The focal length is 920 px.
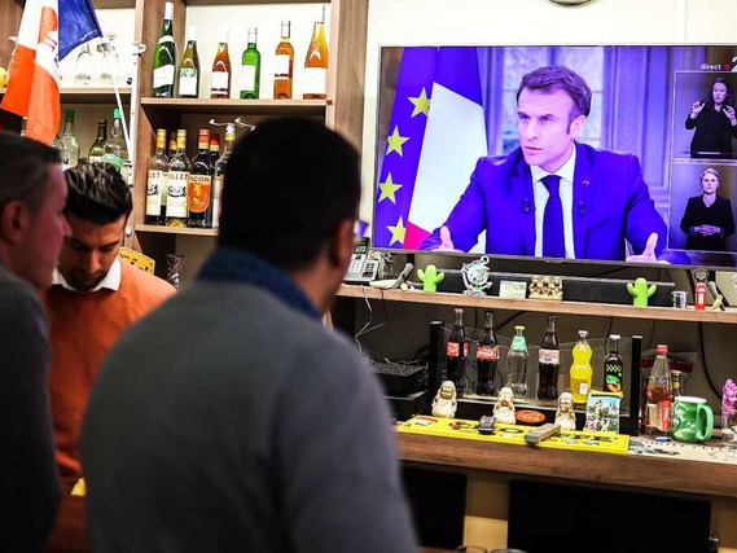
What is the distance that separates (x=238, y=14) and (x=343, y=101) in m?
0.72

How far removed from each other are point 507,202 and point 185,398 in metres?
2.50

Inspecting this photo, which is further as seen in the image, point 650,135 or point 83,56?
point 83,56

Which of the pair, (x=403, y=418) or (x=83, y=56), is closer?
(x=403, y=418)

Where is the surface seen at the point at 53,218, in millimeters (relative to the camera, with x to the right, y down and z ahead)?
(-492, -91, 1436)

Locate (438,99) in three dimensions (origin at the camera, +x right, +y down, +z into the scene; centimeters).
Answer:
(25, -64, 330)

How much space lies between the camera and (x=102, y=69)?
382 cm

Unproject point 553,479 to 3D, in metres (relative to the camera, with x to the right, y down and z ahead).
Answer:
(0.55, 0.60, 2.72)

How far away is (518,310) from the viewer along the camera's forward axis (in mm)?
3152

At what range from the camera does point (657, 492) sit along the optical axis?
8.73ft

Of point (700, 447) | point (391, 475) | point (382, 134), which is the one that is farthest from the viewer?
point (382, 134)

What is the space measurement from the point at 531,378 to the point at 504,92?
1.00 m

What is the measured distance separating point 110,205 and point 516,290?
157 cm

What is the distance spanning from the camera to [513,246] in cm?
322

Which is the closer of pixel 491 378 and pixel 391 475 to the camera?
pixel 391 475

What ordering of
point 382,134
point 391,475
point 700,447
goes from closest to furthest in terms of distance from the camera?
point 391,475 → point 700,447 → point 382,134

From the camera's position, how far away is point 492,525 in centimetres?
278

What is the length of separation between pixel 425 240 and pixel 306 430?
254cm

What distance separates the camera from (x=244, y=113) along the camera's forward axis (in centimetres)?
360

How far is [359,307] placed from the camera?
3553 millimetres

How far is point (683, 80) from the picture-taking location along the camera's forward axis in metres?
3.07

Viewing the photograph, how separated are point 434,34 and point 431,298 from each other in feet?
3.51

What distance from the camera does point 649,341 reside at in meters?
3.29
